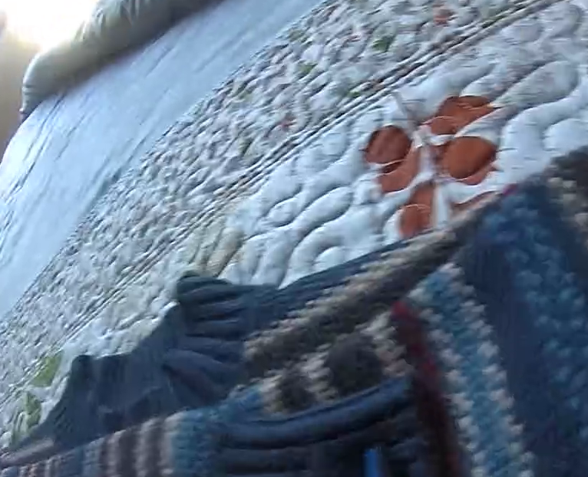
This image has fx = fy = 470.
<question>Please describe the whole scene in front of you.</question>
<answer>My view is tilted over what looks like a bed, with a quilted white cover that has a reddish-orange butterfly or flower design and a plain pale area beyond it. A patterned knit with dark blue ribbed edges is spread across the lower part. Bright light comes in at the upper left, next to a rolled or padded pale fabric shape.</answer>
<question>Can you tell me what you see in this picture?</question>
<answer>I see a striped knitted garment in blue, brown and cream lying on a white quilted bedcover, tilted in my view.</answer>
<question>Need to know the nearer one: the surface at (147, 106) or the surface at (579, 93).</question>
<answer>the surface at (579, 93)</answer>
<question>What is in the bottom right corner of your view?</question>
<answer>It's part of a knitted garment with blue, cream and brown patterned stripes.</answer>
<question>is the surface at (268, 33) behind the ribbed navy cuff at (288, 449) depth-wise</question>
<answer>yes</answer>
